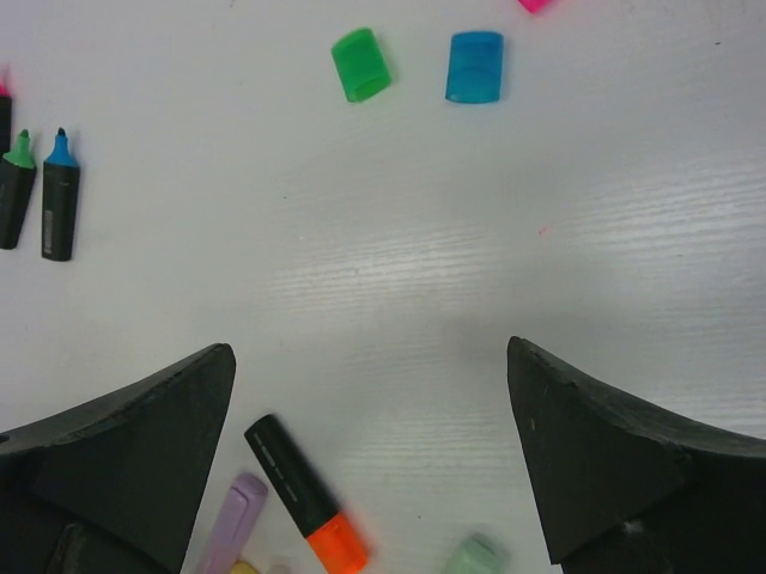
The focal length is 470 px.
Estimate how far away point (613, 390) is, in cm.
9.9
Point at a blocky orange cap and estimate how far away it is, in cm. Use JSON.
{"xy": [336, 543], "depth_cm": 26.7}
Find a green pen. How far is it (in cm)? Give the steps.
Location: (17, 166)
Edge pixels: (18, 135), (18, 239)
Apparent size = 239 − 135 = 104 px
True size ≈ 8.3 cm
Depth = focal length × true size ÷ apparent size = 470 × 8.3 ÷ 104 = 37.5 cm
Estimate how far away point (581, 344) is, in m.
0.226
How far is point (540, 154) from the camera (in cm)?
23.0
